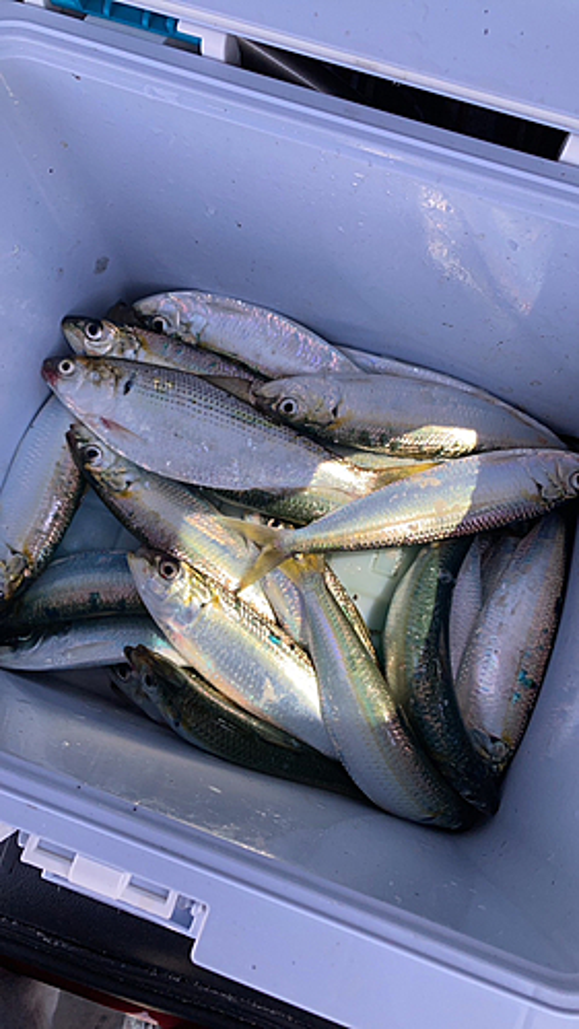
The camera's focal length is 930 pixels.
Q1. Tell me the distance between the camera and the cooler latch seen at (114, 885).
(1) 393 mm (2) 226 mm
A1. (1) 393 mm

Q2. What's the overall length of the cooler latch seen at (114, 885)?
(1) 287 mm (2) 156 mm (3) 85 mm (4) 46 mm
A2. (3) 85 mm

